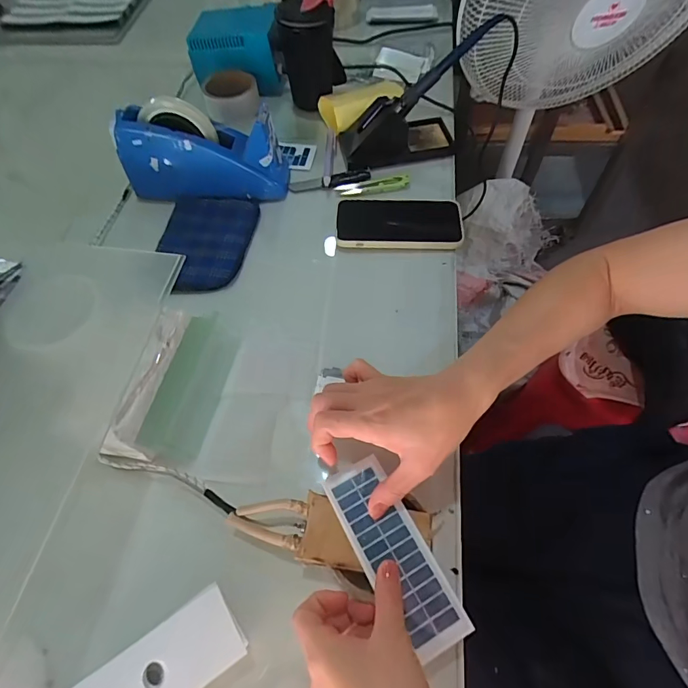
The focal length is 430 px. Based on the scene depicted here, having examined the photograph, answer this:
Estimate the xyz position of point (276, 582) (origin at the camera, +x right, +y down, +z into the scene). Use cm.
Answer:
(-5.7, 20.1, 36.3)

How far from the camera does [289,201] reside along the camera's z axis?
1.971 feet

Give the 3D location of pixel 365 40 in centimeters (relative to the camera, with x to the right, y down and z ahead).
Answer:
(4.2, -58.4, 83.0)

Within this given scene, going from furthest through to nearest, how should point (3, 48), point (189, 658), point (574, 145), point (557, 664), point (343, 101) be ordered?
point (574, 145)
point (3, 48)
point (343, 101)
point (557, 664)
point (189, 658)

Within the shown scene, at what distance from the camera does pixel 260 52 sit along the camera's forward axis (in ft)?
2.158

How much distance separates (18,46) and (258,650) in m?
1.230

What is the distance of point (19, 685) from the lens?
30.2cm

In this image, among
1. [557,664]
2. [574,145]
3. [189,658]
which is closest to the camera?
[189,658]

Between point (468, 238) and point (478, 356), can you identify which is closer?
point (478, 356)

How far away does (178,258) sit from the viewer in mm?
439

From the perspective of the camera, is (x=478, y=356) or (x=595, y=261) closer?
(x=478, y=356)

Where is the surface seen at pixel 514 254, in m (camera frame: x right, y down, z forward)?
(0.423, -0.222, 1.066)

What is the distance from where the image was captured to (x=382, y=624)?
285 millimetres

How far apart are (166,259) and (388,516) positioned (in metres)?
0.322

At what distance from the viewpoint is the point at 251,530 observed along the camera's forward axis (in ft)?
1.185

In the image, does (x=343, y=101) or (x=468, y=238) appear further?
(x=468, y=238)

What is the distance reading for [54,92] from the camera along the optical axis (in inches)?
40.41

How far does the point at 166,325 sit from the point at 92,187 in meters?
1.076

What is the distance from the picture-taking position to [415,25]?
2.756ft

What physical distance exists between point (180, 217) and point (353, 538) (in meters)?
0.462

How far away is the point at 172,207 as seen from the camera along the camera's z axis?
0.605m

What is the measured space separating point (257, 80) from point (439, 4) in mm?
462

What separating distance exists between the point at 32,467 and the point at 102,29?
899mm
